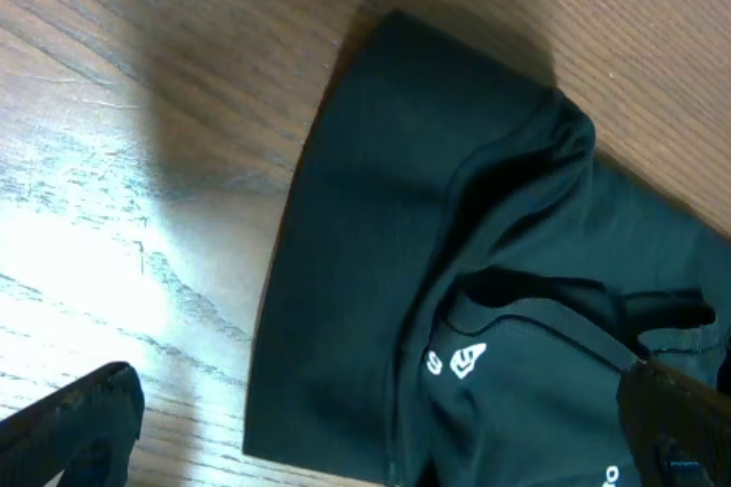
How far does the hand have to reach forward to get level with the dark cloth at 468,238 (cm)? Digits only.
Answer: 11.2
Relative to the hand, does the dark cloth at 468,238 fall on the left or right?
Answer: right
